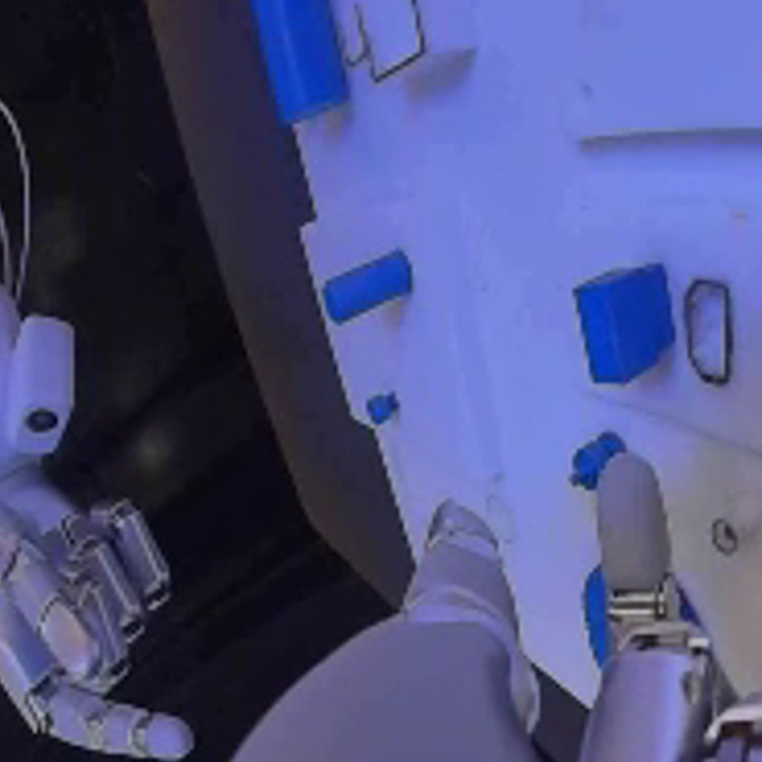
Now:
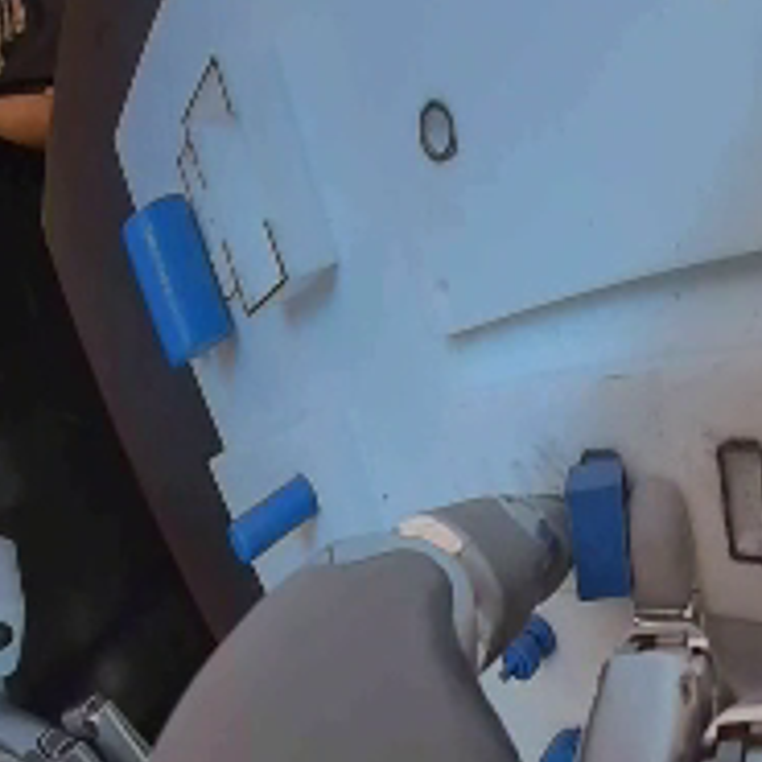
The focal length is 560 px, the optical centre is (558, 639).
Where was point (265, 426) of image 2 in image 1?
[368, 196]
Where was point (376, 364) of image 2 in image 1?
[499, 154]
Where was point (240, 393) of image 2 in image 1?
[346, 162]
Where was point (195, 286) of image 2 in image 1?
[316, 47]
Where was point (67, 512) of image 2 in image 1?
[132, 271]
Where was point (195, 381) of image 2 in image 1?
[296, 146]
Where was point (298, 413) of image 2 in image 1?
[405, 190]
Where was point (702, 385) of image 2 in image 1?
out of view
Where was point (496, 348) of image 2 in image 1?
[626, 162]
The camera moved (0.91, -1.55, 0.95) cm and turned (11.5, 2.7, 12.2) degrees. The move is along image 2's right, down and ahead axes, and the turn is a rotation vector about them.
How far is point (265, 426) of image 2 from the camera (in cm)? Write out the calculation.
In image 1: (368, 196)
Lens distortion: too large to triangulate
Depth ≈ 24.6 cm
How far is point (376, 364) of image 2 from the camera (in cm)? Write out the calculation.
In image 1: (499, 154)
Lens distortion: too large to triangulate
Depth ≈ 17.8 cm
